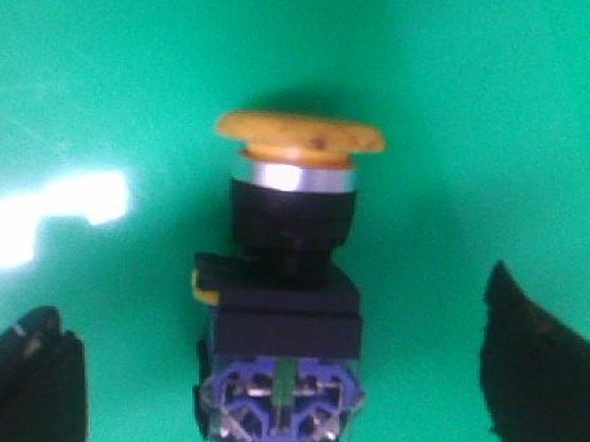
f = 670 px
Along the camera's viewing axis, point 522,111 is 17.6 centimetres out.
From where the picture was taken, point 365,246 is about 17.4 centimetres away.
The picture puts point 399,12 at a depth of 16.7 centimetres.
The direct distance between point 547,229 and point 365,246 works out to 4.9 centimetres.
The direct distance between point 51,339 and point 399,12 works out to 11.4 centimetres.
